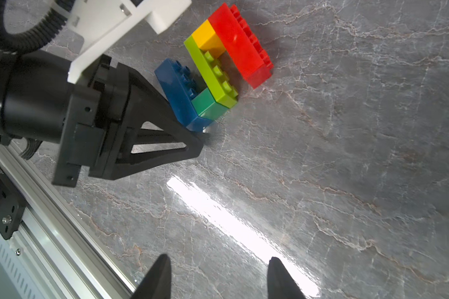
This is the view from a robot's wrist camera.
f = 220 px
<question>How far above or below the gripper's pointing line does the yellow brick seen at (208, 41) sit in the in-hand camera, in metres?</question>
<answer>0.076 m up</answer>
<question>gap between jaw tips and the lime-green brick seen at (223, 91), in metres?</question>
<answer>approx. 0.125 m</answer>
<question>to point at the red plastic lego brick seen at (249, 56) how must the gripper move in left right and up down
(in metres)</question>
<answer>0.024 m right, 0.067 m up</answer>
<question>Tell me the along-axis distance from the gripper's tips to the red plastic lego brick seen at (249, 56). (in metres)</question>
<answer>approx. 0.123 m</answer>
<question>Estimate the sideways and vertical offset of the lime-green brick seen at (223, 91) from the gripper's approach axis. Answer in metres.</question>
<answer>0.003 m right, 0.042 m up</answer>
